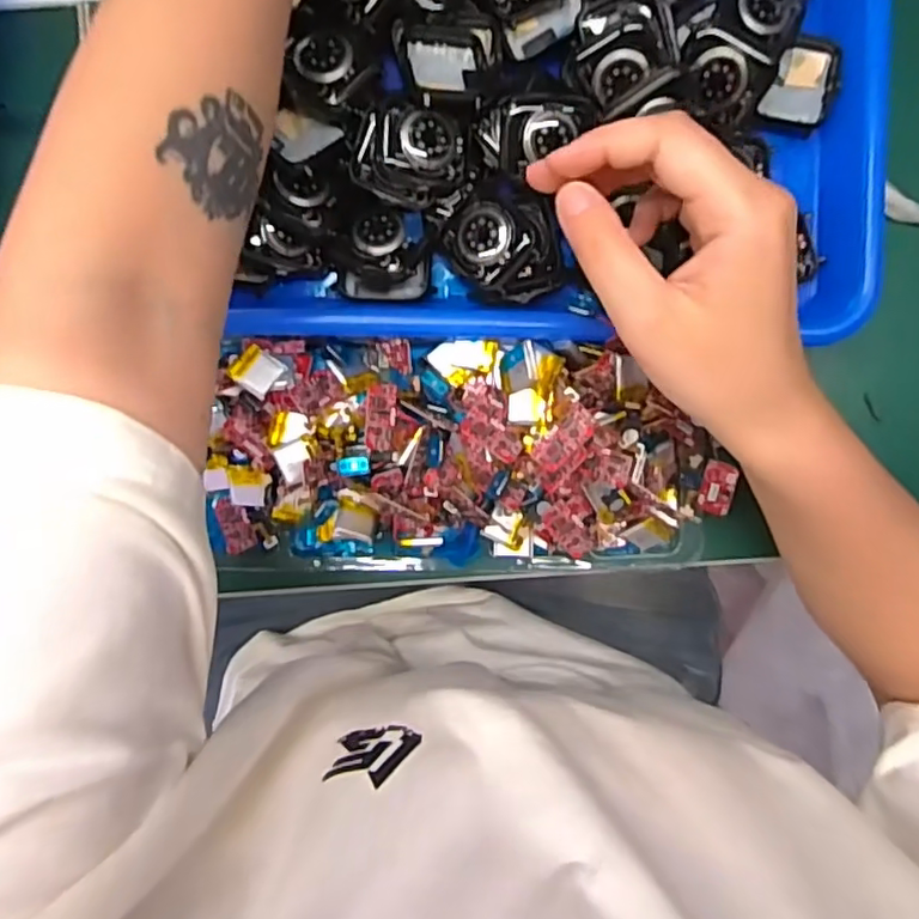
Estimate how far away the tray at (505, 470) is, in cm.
33.2
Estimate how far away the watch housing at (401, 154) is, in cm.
30.4
